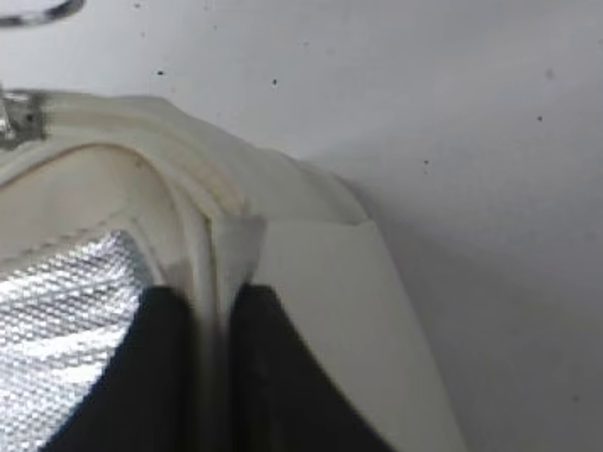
Q: From the camera's point of view, is the surface at x=70, y=61 more than 60 centimetres away?
A: No.
Q: What is the distance between the surface at x=492, y=209 and the surface at x=558, y=124, measured point to point?
A: About 2.9 centimetres.
Q: Give me the direct distance from the surface at x=168, y=43 to the surface at x=517, y=412.
A: About 15.4 centimetres.
Q: Identify whichever of the surface at x=168, y=43 and the surface at x=78, y=444 lies farther from the camera.
A: The surface at x=168, y=43.
Q: Tell me by how much the surface at x=558, y=124 is farther from the camera than the surface at x=193, y=302.
A: About 12.1 centimetres.
Q: I'd like to know the distance between the surface at x=70, y=61 and the surface at x=78, y=444.
A: About 22.3 centimetres.
Q: I'd like the distance from the camera to the surface at x=517, y=412.
A: About 23.8 centimetres.
